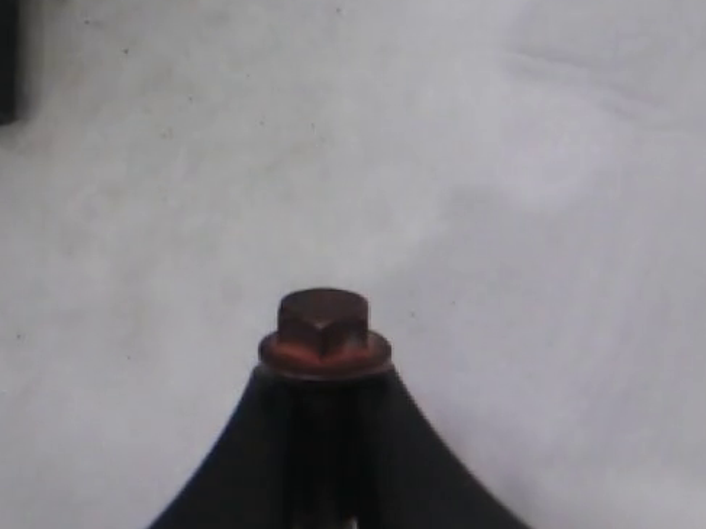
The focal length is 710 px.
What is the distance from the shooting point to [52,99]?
191 mm

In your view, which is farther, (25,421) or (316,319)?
(25,421)

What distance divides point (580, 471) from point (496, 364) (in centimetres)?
3.6

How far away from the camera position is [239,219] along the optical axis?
0.639 feet

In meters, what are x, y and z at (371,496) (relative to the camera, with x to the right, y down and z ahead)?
(0.002, 0.028, 0.090)

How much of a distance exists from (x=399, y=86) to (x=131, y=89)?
0.244 feet

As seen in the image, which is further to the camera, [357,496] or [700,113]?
[700,113]

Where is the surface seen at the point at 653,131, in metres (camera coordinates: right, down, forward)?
(0.081, -0.036, 0.194)

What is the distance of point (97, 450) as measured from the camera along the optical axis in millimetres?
197

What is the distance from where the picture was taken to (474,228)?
0.20 metres

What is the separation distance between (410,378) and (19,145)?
0.12 meters

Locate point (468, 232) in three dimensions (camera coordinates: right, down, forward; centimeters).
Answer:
(3.2, -0.9, 19.6)

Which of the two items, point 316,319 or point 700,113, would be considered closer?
point 316,319

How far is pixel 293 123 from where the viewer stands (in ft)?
0.63

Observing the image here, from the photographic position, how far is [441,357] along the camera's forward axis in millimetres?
198

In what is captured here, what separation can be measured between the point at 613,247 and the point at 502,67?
0.188ft

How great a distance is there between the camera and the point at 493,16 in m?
0.19

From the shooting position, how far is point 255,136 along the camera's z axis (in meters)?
0.19

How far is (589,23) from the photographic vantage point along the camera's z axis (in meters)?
0.19

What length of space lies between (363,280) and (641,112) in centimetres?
8.8
